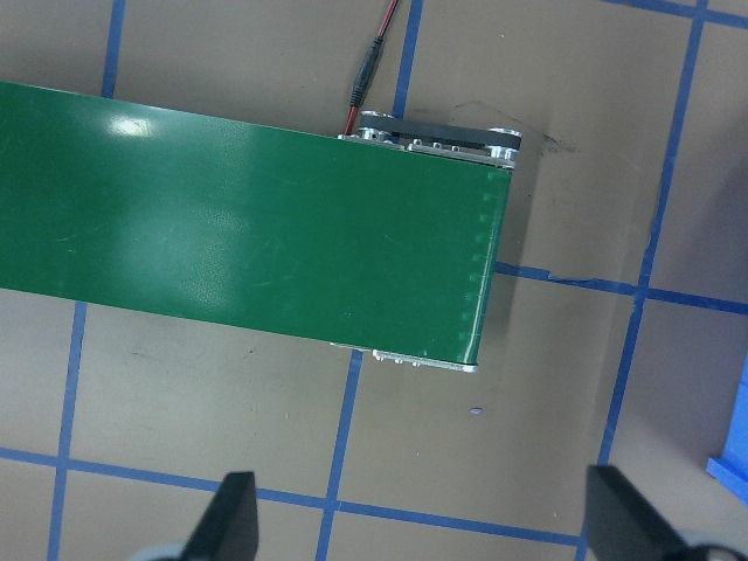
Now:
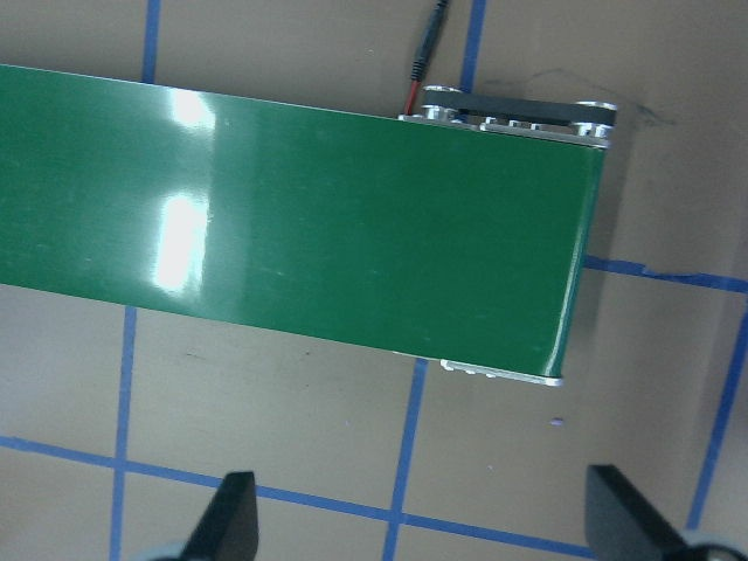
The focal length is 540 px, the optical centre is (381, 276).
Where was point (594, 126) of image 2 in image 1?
[503, 149]
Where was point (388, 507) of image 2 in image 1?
[324, 496]
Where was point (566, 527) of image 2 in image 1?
[483, 507]
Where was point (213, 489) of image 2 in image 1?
[156, 484]
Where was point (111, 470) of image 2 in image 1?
[53, 469]
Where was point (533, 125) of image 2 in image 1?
[453, 147]
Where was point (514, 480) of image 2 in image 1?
[440, 466]
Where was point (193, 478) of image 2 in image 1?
[136, 474]
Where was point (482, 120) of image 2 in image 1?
[410, 142]
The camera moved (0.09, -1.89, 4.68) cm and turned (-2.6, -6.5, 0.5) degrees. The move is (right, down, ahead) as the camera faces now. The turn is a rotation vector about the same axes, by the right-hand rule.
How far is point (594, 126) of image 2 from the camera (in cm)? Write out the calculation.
Match in image 1: (503, 149)
Lens distortion: small
Without the rotation = (503, 149) rotated by (2.6, 6.5, -0.5) degrees = (570, 117)
Disparity in x = 570 - 594 = -24 px
Pixels from centre = 570 - 381 = 189 px
Depth = (focal length · move right - pixels from centre · move ahead) / disparity = (540 · 0.09 - 189 · 4.68) / (-24) = (48.6 - 884.52) / (-24) = -835.92 / (-24) = 34.8 cm
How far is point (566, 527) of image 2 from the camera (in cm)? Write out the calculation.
Match in image 1: (483, 507)
Lens distortion: small
Without the rotation = (483, 507) rotated by (2.6, 6.5, -0.5) degrees = (548, 483)
Disparity in y = 483 - 527 = -44 px
Pixels from centre = 483 - 276 = 207 px
Depth = (focal length · move down - pixels from centre · move ahead) / disparity = (540 · (-1.89) - 207 · 4.68) / (-44) = (-1020.6 - 968.76) / (-44) = -1989.36 / (-44) = 45.2 cm
